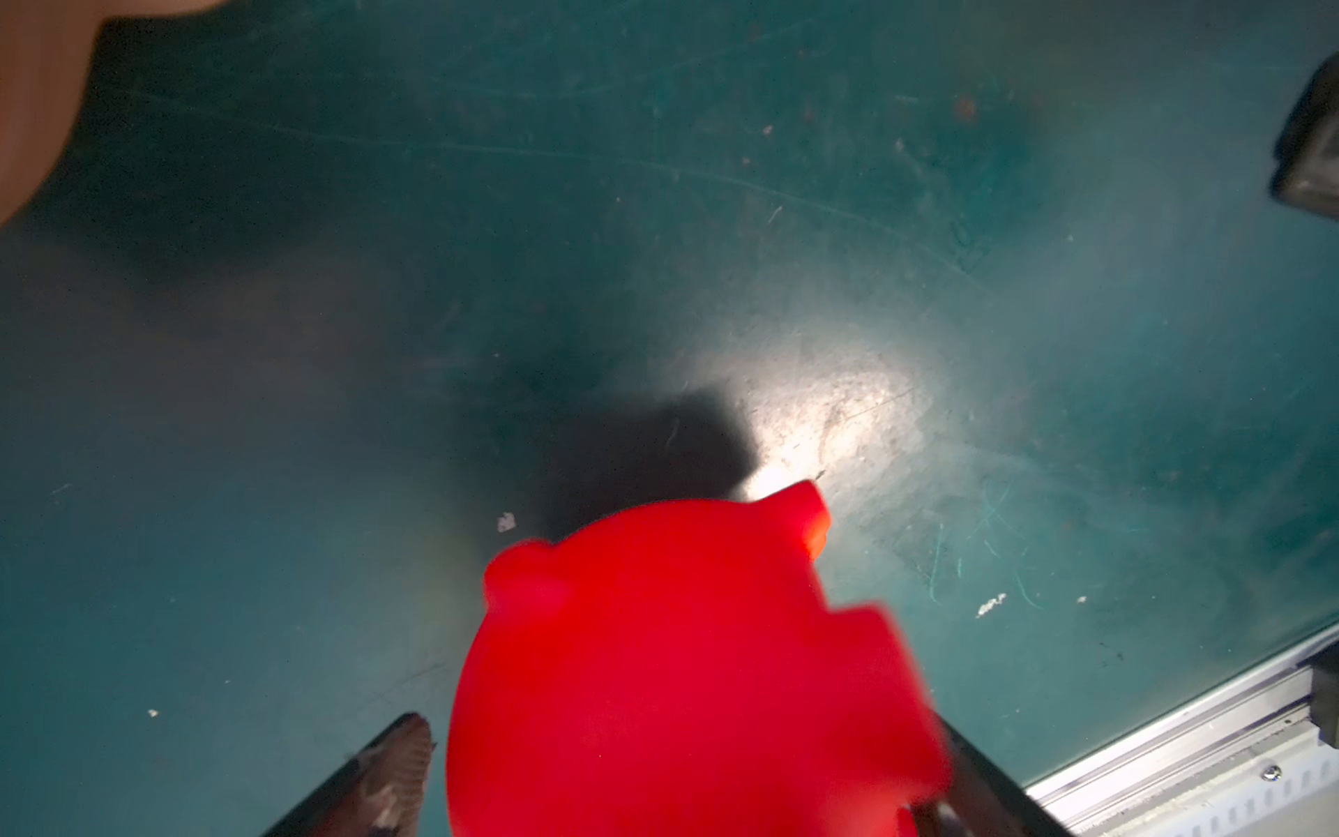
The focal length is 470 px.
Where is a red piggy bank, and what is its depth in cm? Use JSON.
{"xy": [671, 699], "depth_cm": 8.4}
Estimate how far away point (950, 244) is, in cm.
13.7
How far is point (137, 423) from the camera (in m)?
0.124
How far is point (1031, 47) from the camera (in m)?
0.121
